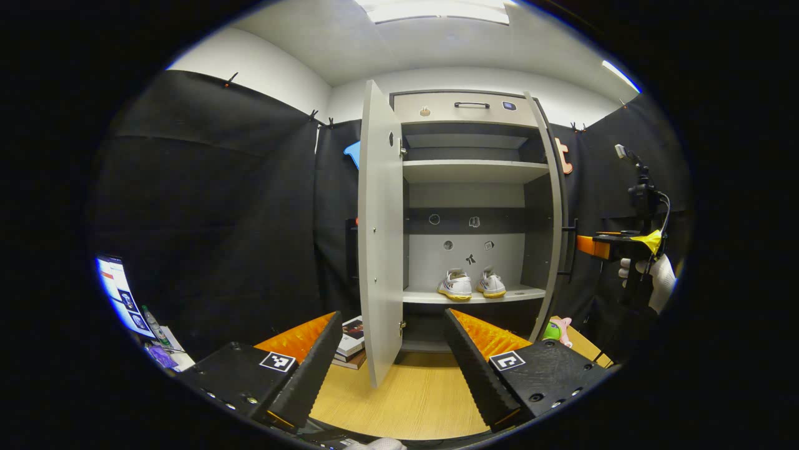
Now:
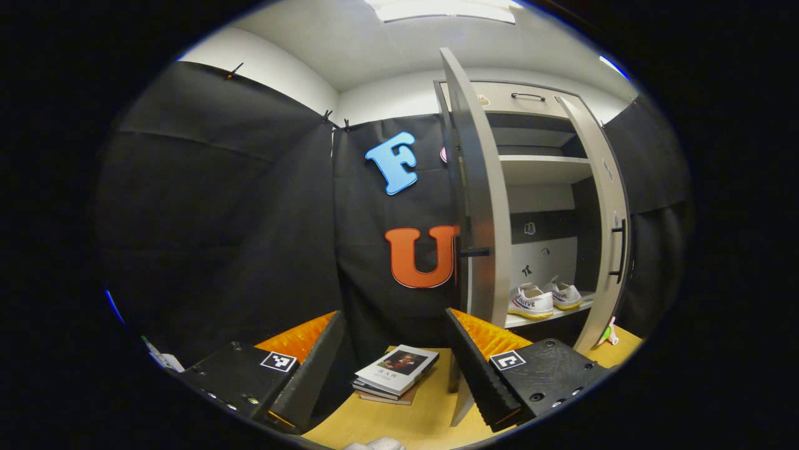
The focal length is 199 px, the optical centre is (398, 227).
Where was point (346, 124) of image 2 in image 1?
[330, 122]
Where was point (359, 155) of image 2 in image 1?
[339, 151]
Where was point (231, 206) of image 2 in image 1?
[230, 195]
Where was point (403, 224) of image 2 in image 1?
hidden
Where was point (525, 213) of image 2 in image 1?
[473, 208]
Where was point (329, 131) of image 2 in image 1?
[314, 129]
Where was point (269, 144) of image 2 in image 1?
[261, 143]
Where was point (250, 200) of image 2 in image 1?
[245, 190]
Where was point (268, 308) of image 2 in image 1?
[254, 277]
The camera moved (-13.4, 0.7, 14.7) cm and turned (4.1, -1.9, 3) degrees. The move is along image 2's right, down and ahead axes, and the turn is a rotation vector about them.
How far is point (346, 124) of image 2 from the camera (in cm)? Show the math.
Same point in image 1: (330, 122)
Lens distortion: too large to triangulate
Depth ≈ 99.7 cm
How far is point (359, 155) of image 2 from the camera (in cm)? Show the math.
Same point in image 1: (339, 151)
Lens distortion: too large to triangulate
Depth ≈ 96.1 cm
